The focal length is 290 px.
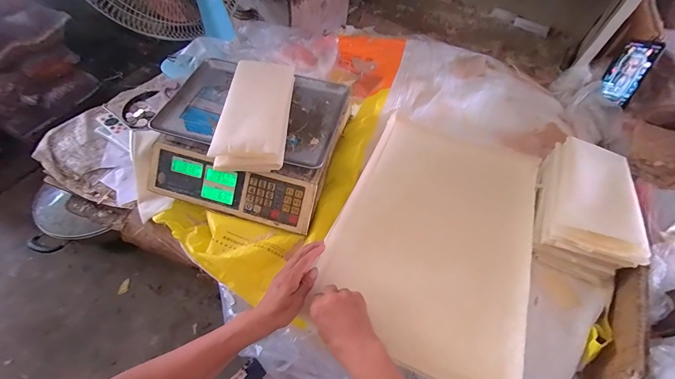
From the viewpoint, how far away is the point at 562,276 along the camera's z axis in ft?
1.68

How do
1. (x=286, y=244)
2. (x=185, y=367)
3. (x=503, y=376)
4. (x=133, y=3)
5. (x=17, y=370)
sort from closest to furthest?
(x=185, y=367) < (x=503, y=376) < (x=286, y=244) < (x=133, y=3) < (x=17, y=370)

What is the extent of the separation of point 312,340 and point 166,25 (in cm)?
77.8

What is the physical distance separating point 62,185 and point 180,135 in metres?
0.36

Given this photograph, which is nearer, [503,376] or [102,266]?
[503,376]

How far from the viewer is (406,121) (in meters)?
0.68

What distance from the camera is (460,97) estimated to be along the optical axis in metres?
0.73

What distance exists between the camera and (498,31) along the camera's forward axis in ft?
3.29

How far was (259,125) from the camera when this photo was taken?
0.46 m

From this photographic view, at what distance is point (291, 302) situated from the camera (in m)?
0.41

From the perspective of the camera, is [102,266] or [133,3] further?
[102,266]

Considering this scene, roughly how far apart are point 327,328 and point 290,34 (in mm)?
727

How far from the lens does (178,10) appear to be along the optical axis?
67.5 cm

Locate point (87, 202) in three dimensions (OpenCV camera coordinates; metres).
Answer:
(-0.583, 0.030, 0.672)

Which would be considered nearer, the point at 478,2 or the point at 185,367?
the point at 185,367

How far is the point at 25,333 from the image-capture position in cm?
86.2

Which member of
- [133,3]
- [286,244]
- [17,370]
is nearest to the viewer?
[286,244]

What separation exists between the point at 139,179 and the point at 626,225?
0.88m

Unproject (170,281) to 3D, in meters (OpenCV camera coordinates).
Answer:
(-0.559, 0.310, 0.963)

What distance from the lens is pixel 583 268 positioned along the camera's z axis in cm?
49.0

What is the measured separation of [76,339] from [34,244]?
0.31 meters

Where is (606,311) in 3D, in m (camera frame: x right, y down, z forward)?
(0.448, 0.203, 0.479)

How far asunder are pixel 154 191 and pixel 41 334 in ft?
2.45
